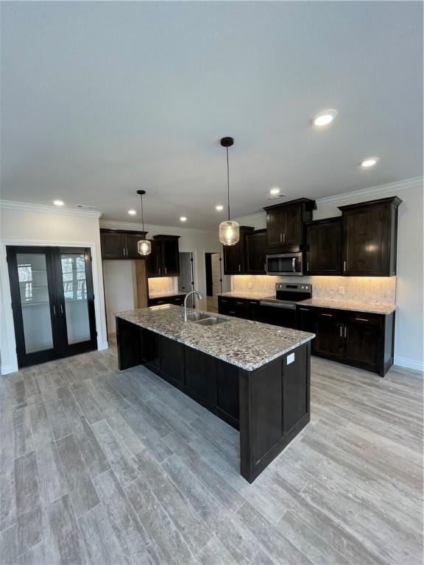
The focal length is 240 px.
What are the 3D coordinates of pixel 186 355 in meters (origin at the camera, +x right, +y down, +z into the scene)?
(-0.31, 0.89, 2.85)

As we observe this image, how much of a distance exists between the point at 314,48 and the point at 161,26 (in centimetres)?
80

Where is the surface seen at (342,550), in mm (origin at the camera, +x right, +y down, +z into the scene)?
(751, 1542, 1351)

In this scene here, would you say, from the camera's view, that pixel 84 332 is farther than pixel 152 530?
Yes

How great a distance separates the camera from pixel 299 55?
4.26 ft

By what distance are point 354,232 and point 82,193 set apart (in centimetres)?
421

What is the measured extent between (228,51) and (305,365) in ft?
8.10

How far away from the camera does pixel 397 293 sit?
363 cm

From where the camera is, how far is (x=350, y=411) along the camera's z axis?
2.60m

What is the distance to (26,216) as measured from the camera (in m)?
3.91

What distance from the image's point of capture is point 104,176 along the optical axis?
2.92 m

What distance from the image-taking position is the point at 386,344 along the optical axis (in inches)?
132

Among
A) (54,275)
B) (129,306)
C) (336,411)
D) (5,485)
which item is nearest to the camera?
(5,485)

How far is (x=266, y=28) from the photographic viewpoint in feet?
3.77

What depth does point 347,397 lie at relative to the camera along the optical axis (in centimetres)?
285

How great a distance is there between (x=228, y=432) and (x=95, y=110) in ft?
9.75

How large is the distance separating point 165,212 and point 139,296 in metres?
2.26

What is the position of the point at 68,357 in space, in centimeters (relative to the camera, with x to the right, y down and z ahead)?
(-266, 140, 437)

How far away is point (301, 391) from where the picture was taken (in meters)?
2.31

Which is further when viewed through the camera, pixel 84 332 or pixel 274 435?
pixel 84 332

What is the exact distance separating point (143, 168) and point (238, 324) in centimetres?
213

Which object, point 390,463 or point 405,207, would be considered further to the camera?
point 405,207

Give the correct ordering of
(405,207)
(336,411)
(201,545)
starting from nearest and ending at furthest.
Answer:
(201,545)
(336,411)
(405,207)
